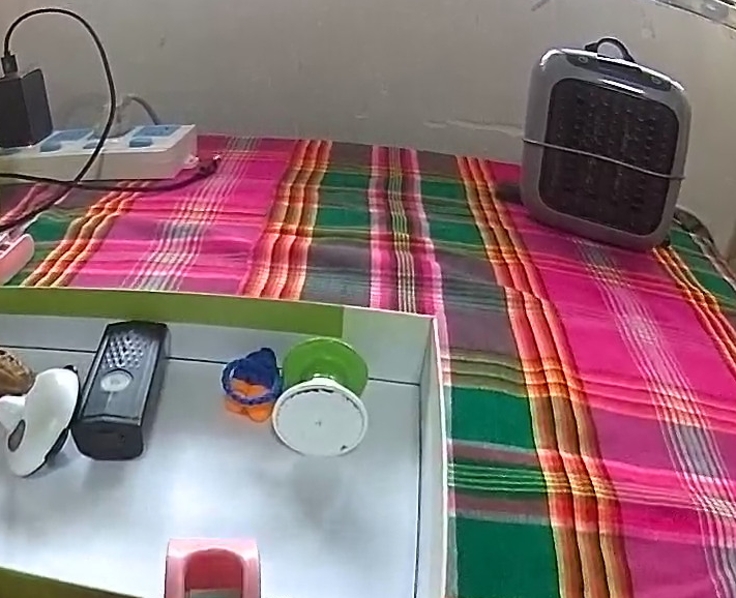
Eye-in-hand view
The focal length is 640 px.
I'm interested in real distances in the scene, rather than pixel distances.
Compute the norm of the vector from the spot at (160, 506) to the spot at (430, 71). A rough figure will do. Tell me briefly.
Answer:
Around 542 millimetres.
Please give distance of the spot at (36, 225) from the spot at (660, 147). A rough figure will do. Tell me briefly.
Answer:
roughly 430 millimetres
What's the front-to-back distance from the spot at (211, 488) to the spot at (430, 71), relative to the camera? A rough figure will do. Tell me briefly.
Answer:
Depth difference is 416 millimetres.
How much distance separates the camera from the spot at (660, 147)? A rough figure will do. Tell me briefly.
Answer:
405 millimetres, roughly.
